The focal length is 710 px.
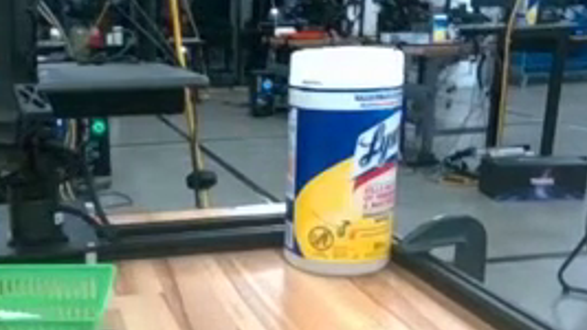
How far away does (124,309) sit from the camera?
0.614 m

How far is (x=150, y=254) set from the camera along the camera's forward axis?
29.81 inches

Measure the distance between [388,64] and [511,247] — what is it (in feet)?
8.255

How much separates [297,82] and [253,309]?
22.0 centimetres

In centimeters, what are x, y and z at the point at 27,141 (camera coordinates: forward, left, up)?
(68.3, 26.6, 2.5)

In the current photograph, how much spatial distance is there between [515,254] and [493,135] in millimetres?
1302

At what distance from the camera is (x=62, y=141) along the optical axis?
0.718m

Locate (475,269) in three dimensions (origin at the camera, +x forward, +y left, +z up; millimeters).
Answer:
(782, -184, -111)

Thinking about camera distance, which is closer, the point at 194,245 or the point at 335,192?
the point at 335,192

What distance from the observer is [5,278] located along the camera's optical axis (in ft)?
1.808

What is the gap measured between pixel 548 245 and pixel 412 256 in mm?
2498

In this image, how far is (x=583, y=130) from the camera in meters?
4.546

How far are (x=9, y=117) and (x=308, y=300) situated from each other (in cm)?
33.6

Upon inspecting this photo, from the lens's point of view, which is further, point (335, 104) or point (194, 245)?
point (194, 245)

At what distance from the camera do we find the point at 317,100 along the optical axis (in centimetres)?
68.6

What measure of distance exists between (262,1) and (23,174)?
4.264 metres

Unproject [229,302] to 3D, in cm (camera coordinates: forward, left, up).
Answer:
(64.3, 5.9, -12.5)

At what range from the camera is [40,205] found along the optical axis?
0.713 meters

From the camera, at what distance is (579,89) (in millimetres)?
5515

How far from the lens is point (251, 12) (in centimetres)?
483.1
